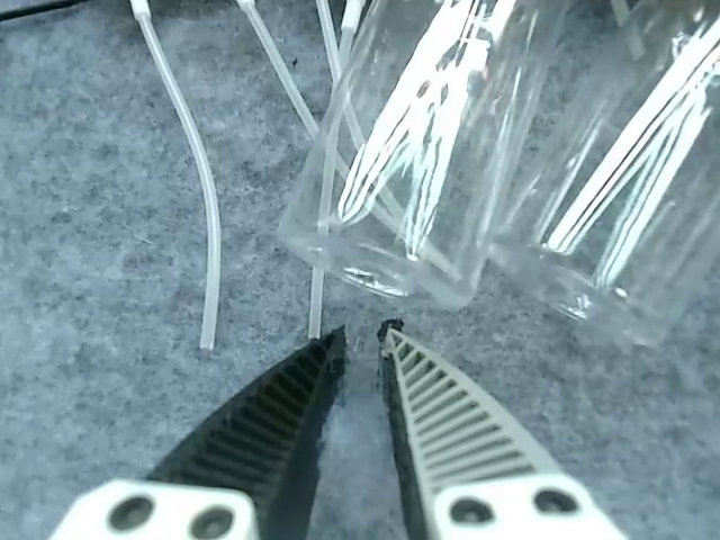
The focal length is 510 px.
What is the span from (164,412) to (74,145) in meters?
0.08

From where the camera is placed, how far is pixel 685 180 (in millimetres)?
129

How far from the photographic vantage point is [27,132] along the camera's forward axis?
148mm

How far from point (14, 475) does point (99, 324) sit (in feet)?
0.16

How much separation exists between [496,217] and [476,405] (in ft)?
0.17

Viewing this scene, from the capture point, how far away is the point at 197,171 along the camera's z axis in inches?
5.55

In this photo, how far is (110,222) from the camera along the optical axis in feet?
0.47

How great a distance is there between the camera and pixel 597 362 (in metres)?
0.13

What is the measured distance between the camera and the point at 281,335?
13.7 centimetres

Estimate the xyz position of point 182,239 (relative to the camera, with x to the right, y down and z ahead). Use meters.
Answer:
(-0.049, -0.008, 0.141)

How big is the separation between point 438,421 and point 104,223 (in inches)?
4.20

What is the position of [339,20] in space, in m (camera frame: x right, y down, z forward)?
(-0.005, -0.068, 0.139)

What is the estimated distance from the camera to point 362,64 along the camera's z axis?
138 mm

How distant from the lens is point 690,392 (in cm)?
12.6
